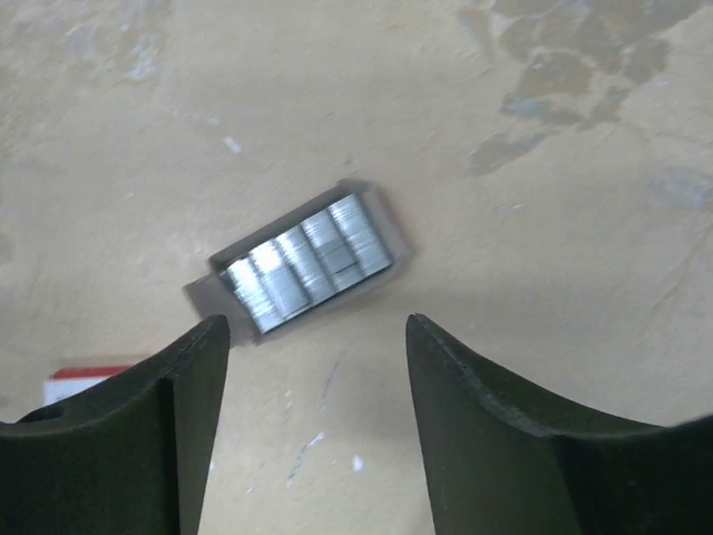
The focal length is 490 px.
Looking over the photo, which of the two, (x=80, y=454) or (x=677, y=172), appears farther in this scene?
(x=677, y=172)

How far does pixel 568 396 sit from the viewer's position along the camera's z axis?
21.6 centimetres

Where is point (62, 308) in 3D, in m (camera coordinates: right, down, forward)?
(-0.142, 0.020, 0.223)

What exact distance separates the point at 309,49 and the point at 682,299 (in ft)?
0.631

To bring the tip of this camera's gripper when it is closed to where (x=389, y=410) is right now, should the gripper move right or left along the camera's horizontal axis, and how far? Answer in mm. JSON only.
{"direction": "right", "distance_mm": 27}

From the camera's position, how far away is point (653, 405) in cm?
21.5

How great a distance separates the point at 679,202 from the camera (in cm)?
21.1

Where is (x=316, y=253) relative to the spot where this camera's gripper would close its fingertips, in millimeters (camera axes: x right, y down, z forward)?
(-5, -24, 64)

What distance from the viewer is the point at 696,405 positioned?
0.214m

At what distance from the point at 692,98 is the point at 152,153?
23.3 centimetres

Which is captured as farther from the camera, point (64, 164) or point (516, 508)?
point (64, 164)

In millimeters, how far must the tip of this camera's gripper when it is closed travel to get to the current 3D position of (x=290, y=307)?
67

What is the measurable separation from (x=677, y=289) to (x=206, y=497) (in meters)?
0.231

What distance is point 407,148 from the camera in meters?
0.214

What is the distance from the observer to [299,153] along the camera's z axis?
0.215m

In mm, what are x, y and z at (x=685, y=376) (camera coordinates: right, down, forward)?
(140, 46, 214)

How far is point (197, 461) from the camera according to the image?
0.108 metres

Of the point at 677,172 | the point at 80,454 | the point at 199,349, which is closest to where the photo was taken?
the point at 80,454

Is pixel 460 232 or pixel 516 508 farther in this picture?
pixel 460 232

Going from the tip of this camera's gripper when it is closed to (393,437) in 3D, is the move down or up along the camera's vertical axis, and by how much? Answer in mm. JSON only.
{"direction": "down", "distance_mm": 59}

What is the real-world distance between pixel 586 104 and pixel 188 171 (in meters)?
0.175

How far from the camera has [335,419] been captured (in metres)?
0.220

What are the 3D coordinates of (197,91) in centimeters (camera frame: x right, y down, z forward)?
(-7.2, -8.0, 21.6)

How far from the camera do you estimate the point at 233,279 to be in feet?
0.701

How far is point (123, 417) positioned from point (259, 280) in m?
0.142

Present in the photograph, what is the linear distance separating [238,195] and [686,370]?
0.208 meters

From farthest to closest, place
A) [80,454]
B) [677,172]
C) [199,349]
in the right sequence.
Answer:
[677,172] > [199,349] > [80,454]
